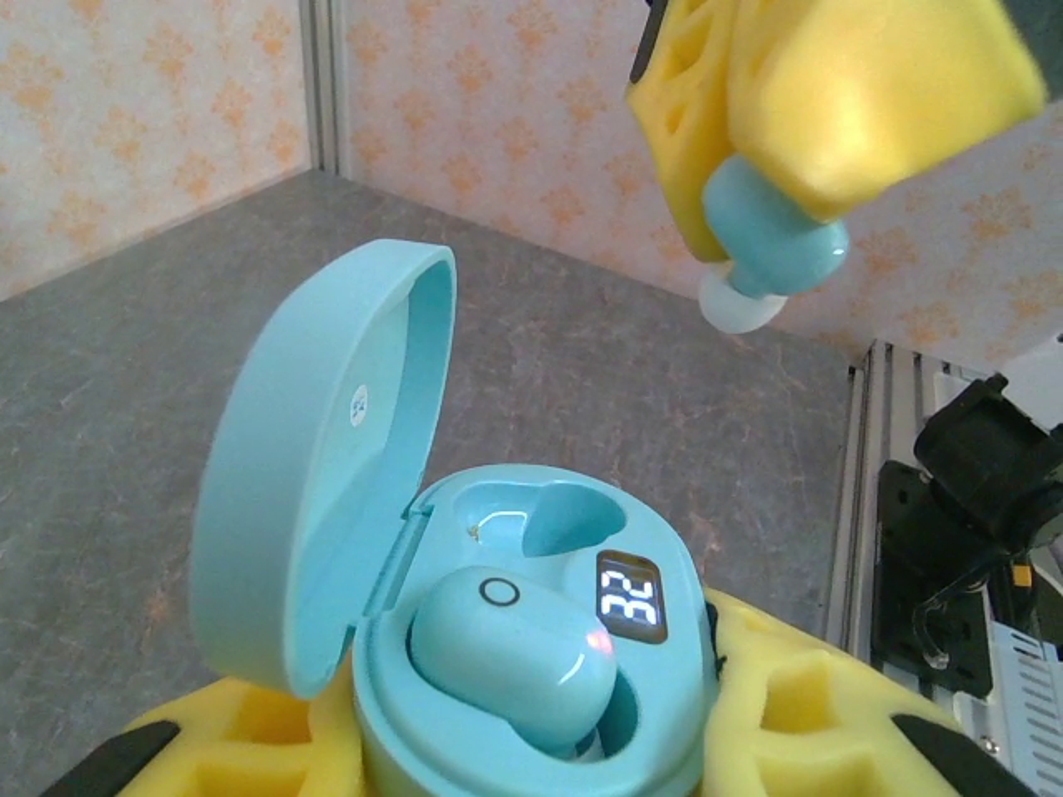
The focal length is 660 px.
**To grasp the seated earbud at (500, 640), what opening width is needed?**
Around 0.013 metres.

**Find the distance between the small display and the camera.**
Around 0.081 metres.

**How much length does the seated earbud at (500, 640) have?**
Around 0.020 metres.

